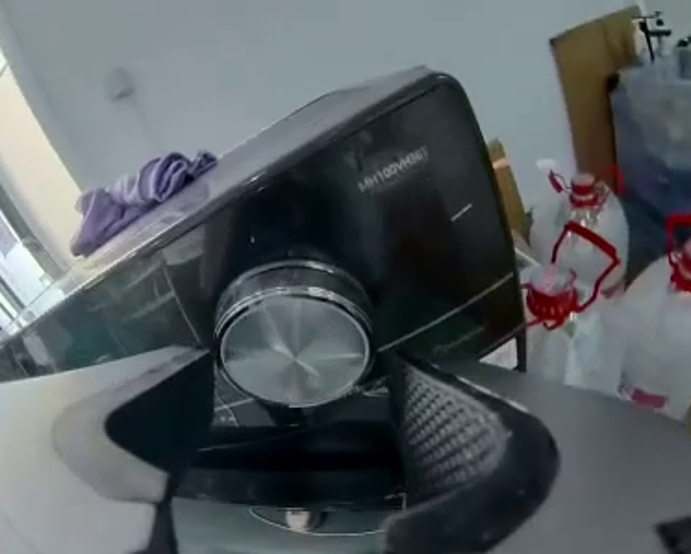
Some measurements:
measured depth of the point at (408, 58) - 63.8 cm
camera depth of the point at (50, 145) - 57.8 cm
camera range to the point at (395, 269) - 12.0 cm
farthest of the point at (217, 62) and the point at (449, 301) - the point at (217, 62)
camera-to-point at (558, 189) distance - 59.7 cm
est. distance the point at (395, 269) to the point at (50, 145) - 121.1 cm
